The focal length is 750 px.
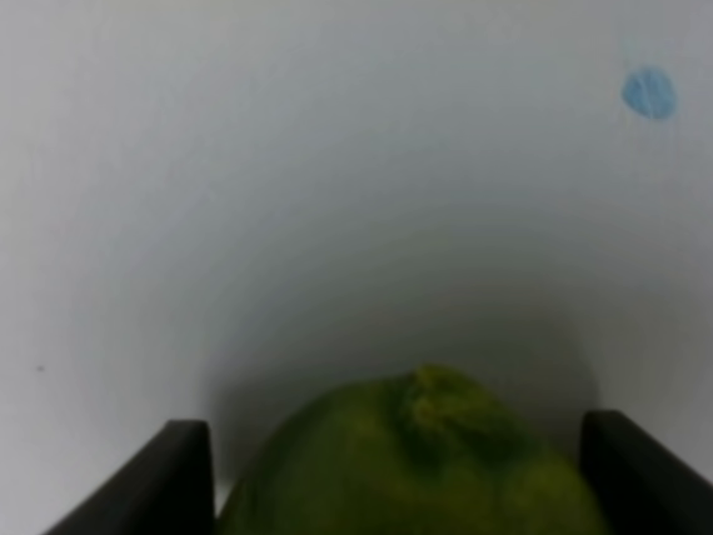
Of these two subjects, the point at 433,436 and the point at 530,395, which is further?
the point at 530,395

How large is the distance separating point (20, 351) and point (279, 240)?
1.88 inches

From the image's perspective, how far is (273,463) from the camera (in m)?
0.104

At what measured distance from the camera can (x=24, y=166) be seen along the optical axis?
11.9 centimetres

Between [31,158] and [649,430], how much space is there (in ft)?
0.358

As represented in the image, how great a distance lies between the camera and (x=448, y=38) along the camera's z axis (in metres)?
0.111

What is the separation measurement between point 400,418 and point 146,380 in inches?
1.93

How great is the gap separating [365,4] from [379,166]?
2.4cm

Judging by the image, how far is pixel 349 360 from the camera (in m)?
0.126

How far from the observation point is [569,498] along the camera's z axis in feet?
0.315

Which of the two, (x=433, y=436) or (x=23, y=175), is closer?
(x=433, y=436)

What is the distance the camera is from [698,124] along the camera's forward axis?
11.3 centimetres

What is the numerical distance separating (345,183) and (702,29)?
0.057m

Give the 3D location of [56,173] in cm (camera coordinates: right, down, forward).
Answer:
(-4.7, -1.5, 11.9)

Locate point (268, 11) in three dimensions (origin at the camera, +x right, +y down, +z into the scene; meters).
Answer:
(-0.013, -0.038, 0.111)

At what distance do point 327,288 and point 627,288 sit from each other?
1.89 inches

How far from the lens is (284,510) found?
0.315ft

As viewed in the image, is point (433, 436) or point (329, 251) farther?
point (329, 251)

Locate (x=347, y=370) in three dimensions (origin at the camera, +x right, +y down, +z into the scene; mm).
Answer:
(-2, 17, 126)

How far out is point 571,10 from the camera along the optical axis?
0.110 metres

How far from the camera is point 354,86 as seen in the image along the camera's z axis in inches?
4.48
